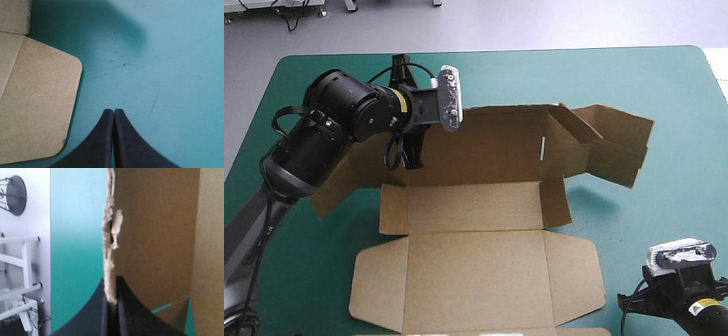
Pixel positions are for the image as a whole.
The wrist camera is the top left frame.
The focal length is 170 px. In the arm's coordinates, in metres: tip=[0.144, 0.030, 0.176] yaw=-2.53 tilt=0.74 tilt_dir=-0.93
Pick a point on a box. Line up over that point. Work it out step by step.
Box: at (35, 105)
Where the gripper would land: (113, 130)
Gap right in the image: about -0.095 m
Gap up in the image: about 0.028 m
Image right, in the arm's axes = (cos(yaw), sin(yaw)) = (cos(-2.53), sin(-2.53)) = (-0.819, -0.574)
Image up, in the arm's axes = (-sin(yaw), cos(yaw)) = (0.574, -0.819)
Move = gap right * image right + gap up * image up = -0.095 * (-0.819, -0.574) + 0.028 * (0.574, -0.819) = (0.094, 0.032) m
Goal = tip + move = (0.144, 0.030) + (0.094, 0.032) = (0.238, 0.062) m
Length of the move = sqrt(0.094^2 + 0.032^2) = 0.099 m
Lined up before moving (within 0.02 m)? 0.099 >= 0.02, so no
